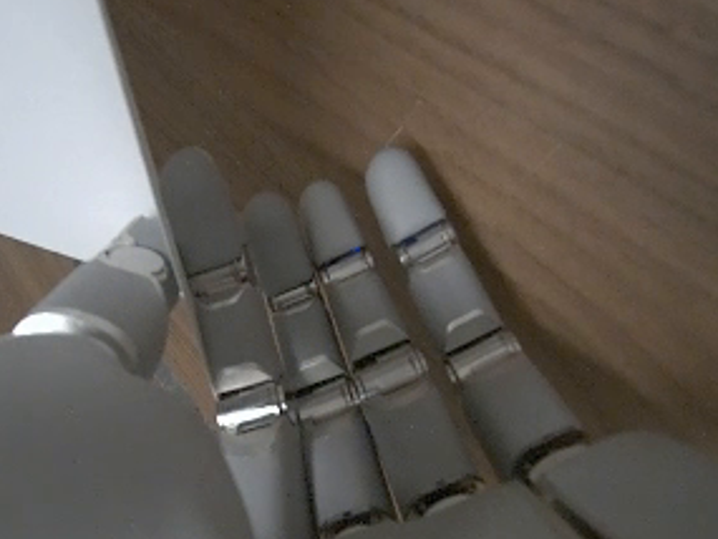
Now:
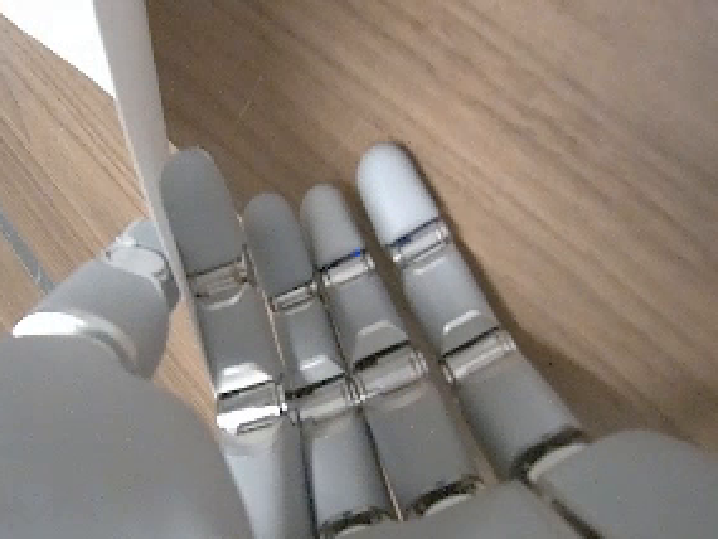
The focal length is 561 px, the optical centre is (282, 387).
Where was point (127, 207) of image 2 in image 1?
hidden
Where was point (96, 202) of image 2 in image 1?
hidden
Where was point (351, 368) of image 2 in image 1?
moved
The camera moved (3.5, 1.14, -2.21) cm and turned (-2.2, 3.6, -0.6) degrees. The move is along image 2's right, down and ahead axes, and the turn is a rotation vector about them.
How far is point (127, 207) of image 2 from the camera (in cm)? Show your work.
In image 1: hidden, so can't triangulate
Depth: about 25.7 cm
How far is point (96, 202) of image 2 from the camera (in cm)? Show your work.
In image 1: hidden, so can't triangulate
Depth: about 27.3 cm
